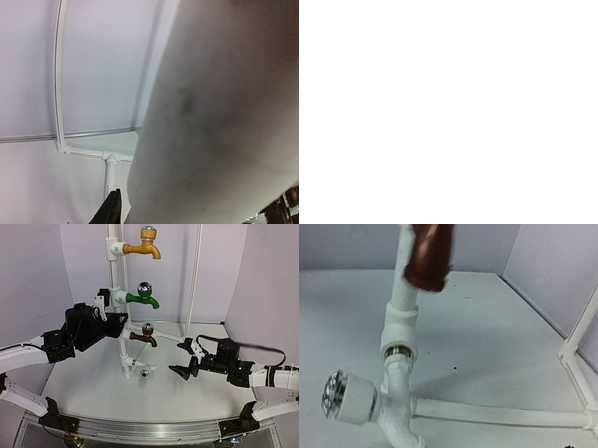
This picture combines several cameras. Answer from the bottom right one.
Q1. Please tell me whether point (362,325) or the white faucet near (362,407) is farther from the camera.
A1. point (362,325)

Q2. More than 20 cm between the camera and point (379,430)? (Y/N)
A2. Y

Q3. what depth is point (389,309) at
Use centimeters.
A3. 27.6 cm

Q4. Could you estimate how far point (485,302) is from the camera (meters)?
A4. 0.731 m

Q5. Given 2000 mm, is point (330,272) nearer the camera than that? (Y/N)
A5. Y

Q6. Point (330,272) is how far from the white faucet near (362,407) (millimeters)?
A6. 578 mm

